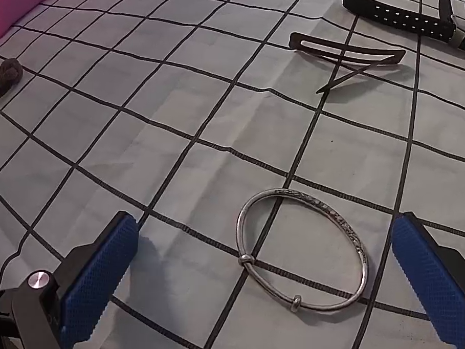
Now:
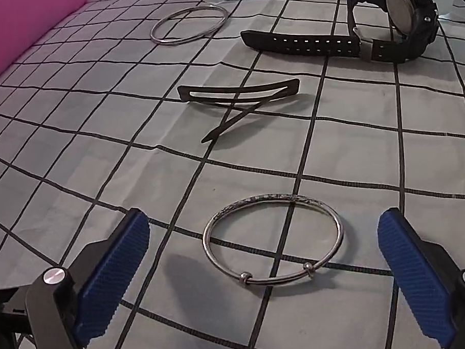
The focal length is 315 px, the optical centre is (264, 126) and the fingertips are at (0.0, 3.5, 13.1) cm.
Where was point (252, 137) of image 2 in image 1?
[362, 97]
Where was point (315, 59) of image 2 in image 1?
[409, 34]
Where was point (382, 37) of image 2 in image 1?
out of view
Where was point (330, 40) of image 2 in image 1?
[428, 20]
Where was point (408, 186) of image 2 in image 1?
out of view
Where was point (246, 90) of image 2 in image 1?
[353, 49]
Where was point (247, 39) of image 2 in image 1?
[347, 1]
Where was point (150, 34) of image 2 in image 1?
out of view
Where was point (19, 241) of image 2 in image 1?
[90, 177]
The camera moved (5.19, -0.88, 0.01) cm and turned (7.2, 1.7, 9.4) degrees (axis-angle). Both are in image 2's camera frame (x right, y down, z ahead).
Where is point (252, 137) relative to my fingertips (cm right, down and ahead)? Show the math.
Same point in image 1: (362, 97)
Lens distortion: small
Without the rotation = (362, 97) rotated by (-7.2, -1.7, -9.4) degrees = (349, 122)
Disparity in x = 349 - 252 = 97 px
Pixels from centre = 349 - 264 = 85 px
Depth = (focal length * move right - pixels from centre * move ahead) / disparity = (315 * 5.19 - 85 * 0.01) / 97 = (1634.85 - 0.85) / 97 = 1634 / 97 = 16.8 cm
Right of the camera = (x - centre x) * depth / focal length = (252 - 264) * 16.8 / 315 = -0.6 cm
Down from the camera = (y - centre y) * depth / focal length = (137 - 126) * 16.8 / 315 = 0.6 cm
From the fingertips = (right, down, depth) - fingertips = (-0.6, 0.6, 16.8) - (0.0, 3.5, 13.1) = (-0.6, -2.9, 3.7) cm
Between the fingers? no
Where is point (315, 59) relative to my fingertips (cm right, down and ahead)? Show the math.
Same point in image 1: (409, 34)
Lens distortion: too large to triangulate
Depth ≈ 20.9 cm
Right of the camera ≈ 3.5 cm
Down from the camera ≈ -4.6 cm
From the fingertips = (right, down, depth) - fingertips = (3.5, -4.6, 20.9) - (0.0, 3.5, 13.1) = (3.5, -8.1, 7.8) cm
Between the fingers? no
